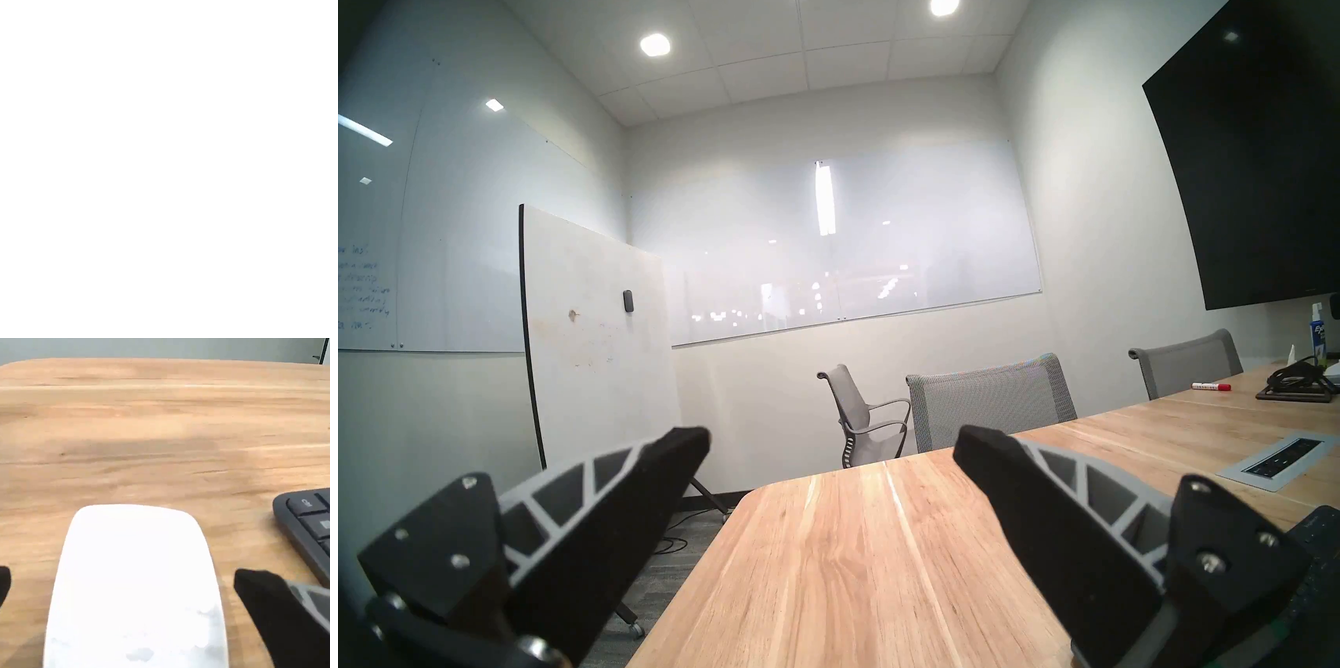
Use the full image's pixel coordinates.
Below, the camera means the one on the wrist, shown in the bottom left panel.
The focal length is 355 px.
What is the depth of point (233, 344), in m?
1.83
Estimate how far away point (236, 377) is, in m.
0.46
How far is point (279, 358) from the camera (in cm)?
190.8
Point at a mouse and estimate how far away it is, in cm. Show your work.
Position in the image: (136, 628)
Endpoints: (46, 628), (225, 628)
Size in the image = 225 - 46 = 179 px
Actual size ≈ 6.1 cm
Distance = focal length × actual size / size in the image = 355 × 6.1 / 179 = 12.1 cm
